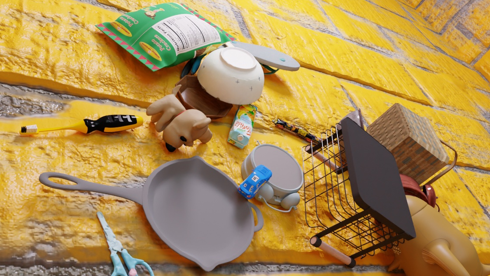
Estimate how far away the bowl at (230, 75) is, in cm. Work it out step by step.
Opposite edges: (197, 75), (264, 75)
Actual span ≈ 14.9 cm
Span in pixels = 264 − 197 = 67 px
Focal length ≈ 400 px
Distance from the camera = focal length × actual span ÷ span in pixels = 400 × 14.9 ÷ 67 = 89.0 cm
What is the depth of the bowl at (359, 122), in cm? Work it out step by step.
Opposite edges: (359, 109), (343, 162)
Actual span ≈ 13.7 cm
Span in pixels = √((359 − 343)² + (162 − 109)²) = 55 px
Distance from the camera = focal length × actual span ÷ span in pixels = 400 × 13.7 ÷ 55 = 99.6 cm
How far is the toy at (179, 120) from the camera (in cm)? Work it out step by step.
Opposite edges: (173, 89), (210, 139)
Actual span ≈ 11.4 cm
Span in pixels = √((210 − 173)² + (139 − 89)²) = 62 px
Distance from the camera = focal length × actual span ÷ span in pixels = 400 × 11.4 ÷ 62 = 73.5 cm
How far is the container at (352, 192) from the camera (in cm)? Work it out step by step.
Opposite edges: (335, 126), (372, 255)
Actual span ≈ 25.9 cm
Span in pixels = √((372 − 335)² + (255 − 126)²) = 134 px
Distance from the camera = focal length × actual span ÷ span in pixels = 400 × 25.9 ÷ 134 = 77.3 cm
